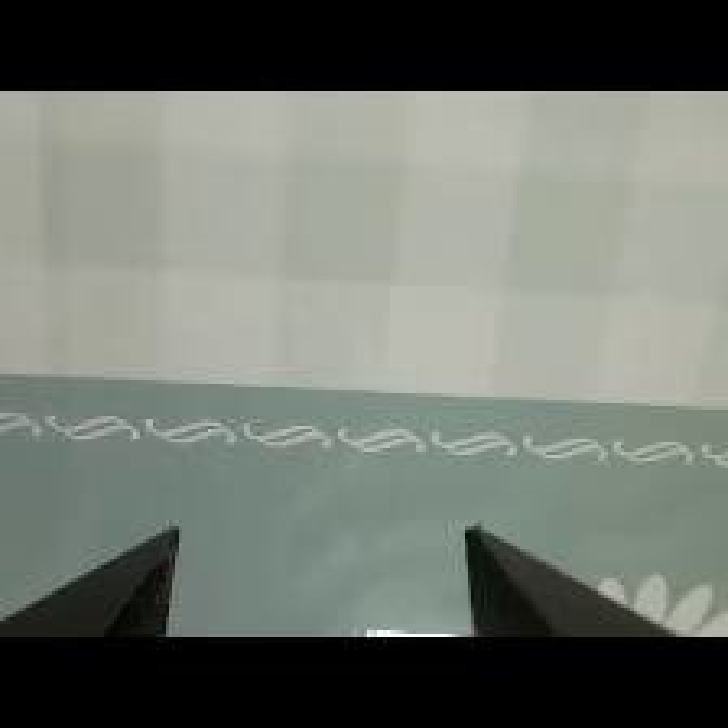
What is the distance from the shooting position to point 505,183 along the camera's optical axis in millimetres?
273

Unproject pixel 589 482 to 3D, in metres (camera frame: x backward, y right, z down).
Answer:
(-0.317, 0.116, 0.033)

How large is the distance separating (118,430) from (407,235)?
134 mm

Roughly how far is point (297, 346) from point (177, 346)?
0.046 m

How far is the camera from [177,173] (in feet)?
0.864

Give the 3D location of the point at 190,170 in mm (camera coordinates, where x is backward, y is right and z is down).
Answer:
(-263, -45, -83)

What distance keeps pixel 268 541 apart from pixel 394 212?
14.3 centimetres

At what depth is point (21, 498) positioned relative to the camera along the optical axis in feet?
0.979

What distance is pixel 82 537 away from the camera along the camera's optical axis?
0.306 meters

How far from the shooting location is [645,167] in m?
0.275

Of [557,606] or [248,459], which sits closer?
[557,606]

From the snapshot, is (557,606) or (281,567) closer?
(557,606)

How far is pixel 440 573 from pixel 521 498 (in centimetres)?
4.8

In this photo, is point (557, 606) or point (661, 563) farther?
point (661, 563)

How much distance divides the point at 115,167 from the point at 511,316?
6.20 inches

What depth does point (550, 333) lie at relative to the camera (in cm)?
29.4

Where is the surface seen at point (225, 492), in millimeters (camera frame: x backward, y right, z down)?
(-305, -37, 36)

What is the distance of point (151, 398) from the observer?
0.290 metres

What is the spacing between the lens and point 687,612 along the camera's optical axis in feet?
1.113

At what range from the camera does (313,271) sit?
0.913 feet

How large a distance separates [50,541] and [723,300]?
0.937ft
